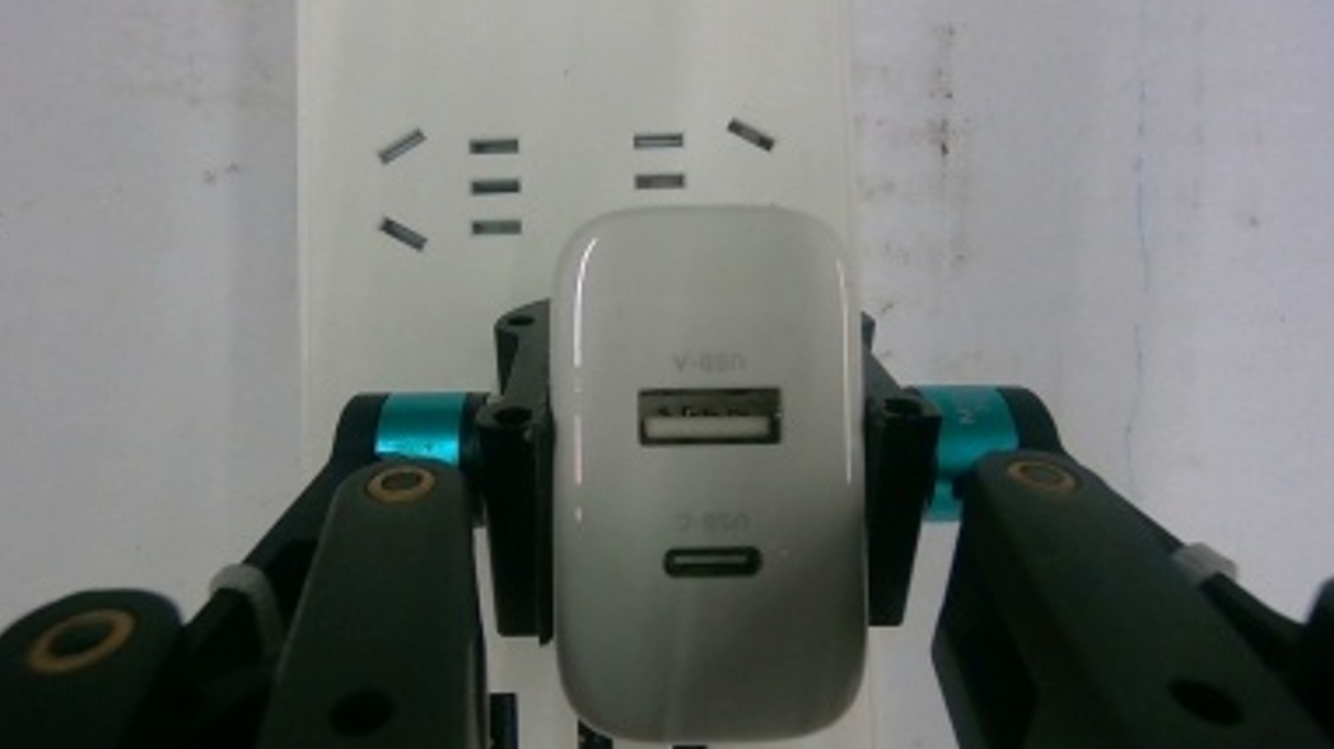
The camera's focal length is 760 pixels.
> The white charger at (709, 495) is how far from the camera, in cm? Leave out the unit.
8.0
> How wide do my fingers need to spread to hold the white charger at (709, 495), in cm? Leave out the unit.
3.3
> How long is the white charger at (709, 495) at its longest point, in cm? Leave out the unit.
5.8
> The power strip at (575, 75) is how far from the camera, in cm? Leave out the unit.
11.7
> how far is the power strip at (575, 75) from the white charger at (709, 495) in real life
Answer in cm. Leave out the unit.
7.3
